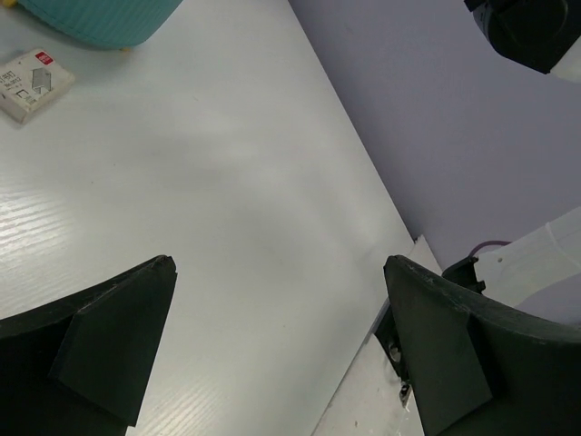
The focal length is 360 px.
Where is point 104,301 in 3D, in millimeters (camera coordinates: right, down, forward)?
(-51, 21, 96)

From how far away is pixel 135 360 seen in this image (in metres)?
0.114

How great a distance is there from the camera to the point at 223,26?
19.39 inches

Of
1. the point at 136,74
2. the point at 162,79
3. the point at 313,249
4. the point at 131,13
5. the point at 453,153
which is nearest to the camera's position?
the point at 131,13

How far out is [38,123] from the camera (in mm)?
244

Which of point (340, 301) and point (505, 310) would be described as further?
point (340, 301)

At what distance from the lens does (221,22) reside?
0.495 meters

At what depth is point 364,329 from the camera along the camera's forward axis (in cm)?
47.2

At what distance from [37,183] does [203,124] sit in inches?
7.26

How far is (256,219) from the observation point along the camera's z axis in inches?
15.22

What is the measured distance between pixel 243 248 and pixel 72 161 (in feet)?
0.541

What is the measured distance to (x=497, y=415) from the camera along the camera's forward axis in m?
0.072

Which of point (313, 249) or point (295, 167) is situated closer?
point (313, 249)

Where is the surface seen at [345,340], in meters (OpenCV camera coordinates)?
(0.063, 0.141, 0.429)

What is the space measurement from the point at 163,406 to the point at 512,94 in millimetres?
738

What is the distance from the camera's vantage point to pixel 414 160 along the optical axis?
766 mm

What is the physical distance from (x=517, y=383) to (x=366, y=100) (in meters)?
0.784
